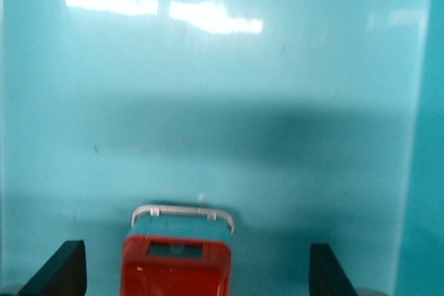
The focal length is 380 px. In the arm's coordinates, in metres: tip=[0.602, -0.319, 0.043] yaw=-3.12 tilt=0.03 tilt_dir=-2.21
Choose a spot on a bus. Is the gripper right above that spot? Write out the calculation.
Bus: pixel (175, 282)
Going straight down, the gripper lands at: (200, 253)
Gap right in the image ≈ -0.010 m
Gap up in the image ≈ -0.007 m
Image right, in the arm's axes = (cos(yaw), sin(yaw)) = (cos(-3.12), sin(-3.12)) = (-1.000, -0.022)
Image up, in the arm's axes = (-sin(yaw), cos(yaw)) = (0.022, -1.000)
Move = gap right × image right + gap up × image up = -0.010 × (-1.000, -0.022) + (-0.007) × (0.022, -1.000) = (0.010, 0.007) m
New position = tip + move = (0.602, -0.319) + (0.010, 0.007) = (0.612, -0.312) m
Distance to move = √(0.010² + 0.007²) = 0.012 m
Lined up (within 0.02 m)? 0.012 < 0.02, so yes
